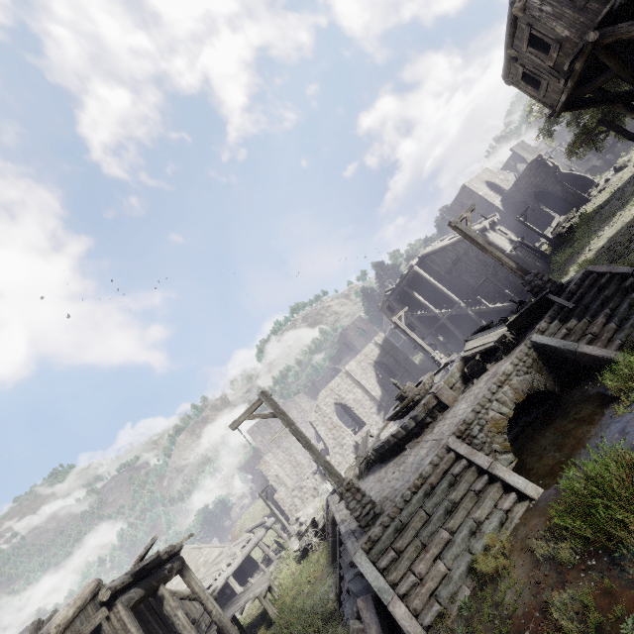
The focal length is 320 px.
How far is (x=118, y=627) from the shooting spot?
852 cm

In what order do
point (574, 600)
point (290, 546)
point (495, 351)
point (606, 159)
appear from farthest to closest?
point (606, 159)
point (290, 546)
point (495, 351)
point (574, 600)

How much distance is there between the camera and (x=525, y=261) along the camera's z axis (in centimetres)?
2545

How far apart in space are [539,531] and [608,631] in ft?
7.27

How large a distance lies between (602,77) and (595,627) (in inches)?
674

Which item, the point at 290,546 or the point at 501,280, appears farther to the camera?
the point at 501,280

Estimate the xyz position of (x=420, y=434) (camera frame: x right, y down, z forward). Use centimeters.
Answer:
(393, 446, 1205)

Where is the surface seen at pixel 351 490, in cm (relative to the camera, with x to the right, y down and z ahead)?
(95, 482, 879)

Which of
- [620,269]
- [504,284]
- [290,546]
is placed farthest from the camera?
[504,284]

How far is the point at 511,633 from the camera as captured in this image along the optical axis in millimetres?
4922

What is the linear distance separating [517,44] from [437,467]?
52.5 feet

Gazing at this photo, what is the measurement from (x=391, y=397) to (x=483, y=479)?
92.9ft

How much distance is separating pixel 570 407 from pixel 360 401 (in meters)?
27.4

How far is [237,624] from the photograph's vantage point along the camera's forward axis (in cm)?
1612

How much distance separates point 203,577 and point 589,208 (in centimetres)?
4402

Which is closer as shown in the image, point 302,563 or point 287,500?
point 302,563

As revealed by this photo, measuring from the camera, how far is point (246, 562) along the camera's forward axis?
26.0 meters

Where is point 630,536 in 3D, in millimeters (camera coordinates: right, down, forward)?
(4316, 3020, 4363)

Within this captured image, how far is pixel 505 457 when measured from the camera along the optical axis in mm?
8523

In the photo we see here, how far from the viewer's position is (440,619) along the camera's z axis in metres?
6.14

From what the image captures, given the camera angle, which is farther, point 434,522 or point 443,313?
point 443,313

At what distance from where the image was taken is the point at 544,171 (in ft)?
108

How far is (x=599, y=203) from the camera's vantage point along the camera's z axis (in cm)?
2753
